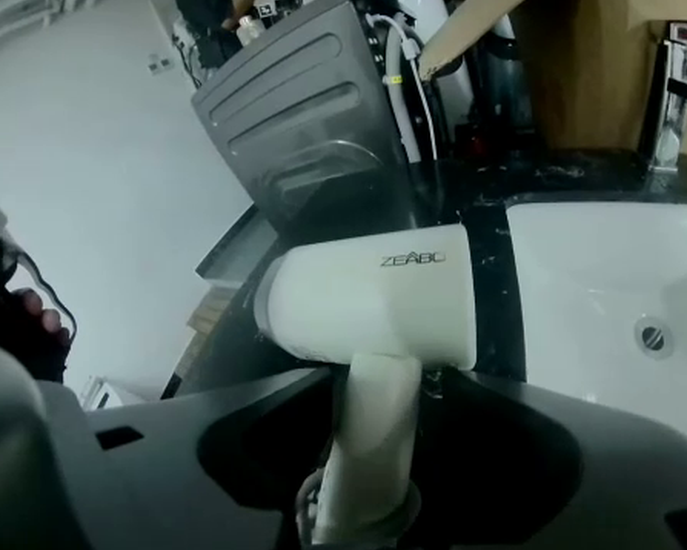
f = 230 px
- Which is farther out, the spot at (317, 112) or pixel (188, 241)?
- Pixel (188, 241).
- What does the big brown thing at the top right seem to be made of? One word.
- Cardboard
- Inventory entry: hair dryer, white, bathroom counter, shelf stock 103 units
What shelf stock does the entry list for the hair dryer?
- 103 units
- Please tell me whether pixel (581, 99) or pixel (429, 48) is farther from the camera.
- Pixel (429, 48).
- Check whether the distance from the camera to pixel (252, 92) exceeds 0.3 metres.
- Yes.
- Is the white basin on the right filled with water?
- No, the basin looks empty.
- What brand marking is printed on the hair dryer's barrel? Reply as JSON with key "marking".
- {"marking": "ZEABO"}
